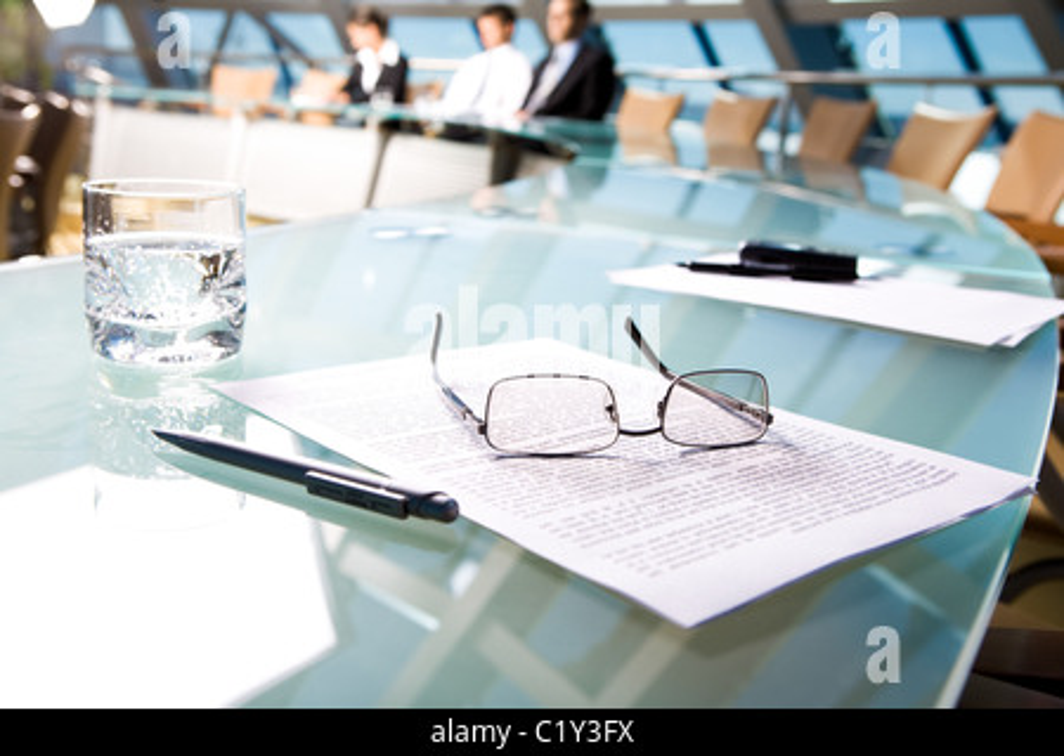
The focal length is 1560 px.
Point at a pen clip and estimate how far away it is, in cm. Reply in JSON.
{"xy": [355, 494], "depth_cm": 59.7}
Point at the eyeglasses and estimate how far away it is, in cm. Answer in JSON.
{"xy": [599, 416], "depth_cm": 71.5}
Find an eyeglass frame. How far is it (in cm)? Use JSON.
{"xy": [613, 409], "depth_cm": 70.2}
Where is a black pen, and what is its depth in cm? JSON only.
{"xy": [322, 478], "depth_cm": 60.2}
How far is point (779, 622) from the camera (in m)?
0.549
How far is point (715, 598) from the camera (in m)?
0.552
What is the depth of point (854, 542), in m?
0.598
